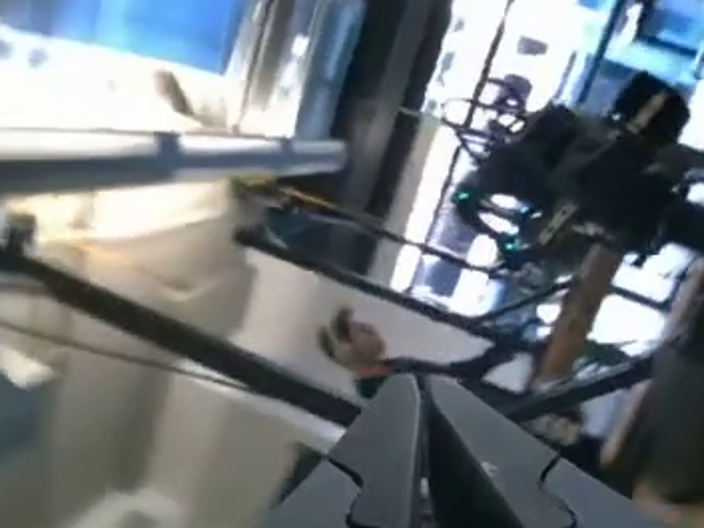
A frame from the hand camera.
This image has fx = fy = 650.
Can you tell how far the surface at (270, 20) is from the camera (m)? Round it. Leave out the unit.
3.8

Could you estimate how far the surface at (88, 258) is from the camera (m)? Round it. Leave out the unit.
3.3

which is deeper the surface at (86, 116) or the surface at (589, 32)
surface at (589, 32)

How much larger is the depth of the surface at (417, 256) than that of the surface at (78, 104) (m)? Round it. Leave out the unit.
1.0

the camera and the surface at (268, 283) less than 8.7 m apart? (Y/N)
Y.

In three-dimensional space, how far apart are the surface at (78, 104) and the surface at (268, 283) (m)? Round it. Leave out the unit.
1.5

